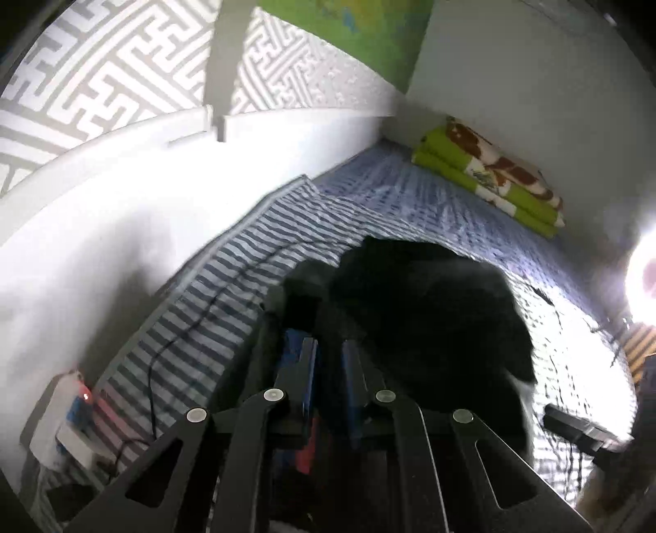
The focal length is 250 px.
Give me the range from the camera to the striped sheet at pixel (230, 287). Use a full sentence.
Judging by eye, the striped sheet at pixel (230, 287) is 372 mm from the camera.
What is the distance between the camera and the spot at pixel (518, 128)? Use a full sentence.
The depth of the spot at pixel (518, 128) is 980 mm.
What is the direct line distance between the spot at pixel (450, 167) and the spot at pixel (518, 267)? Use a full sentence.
The estimated distance from the spot at pixel (518, 267) to the spot at pixel (450, 167) is 656 mm.
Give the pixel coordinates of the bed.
(471, 204)
